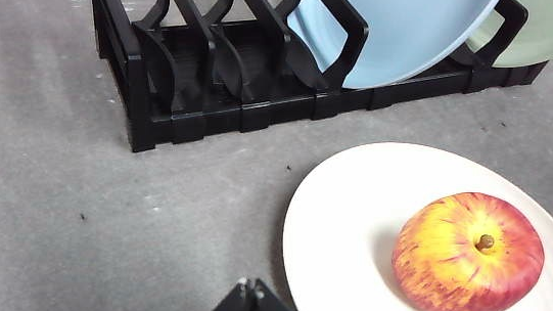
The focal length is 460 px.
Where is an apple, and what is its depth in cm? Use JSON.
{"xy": [468, 256], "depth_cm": 24.2}
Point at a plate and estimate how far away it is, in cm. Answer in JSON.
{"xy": [356, 252], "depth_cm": 30.2}
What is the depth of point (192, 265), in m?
0.279
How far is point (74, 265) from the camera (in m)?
0.266
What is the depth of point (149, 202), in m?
0.301
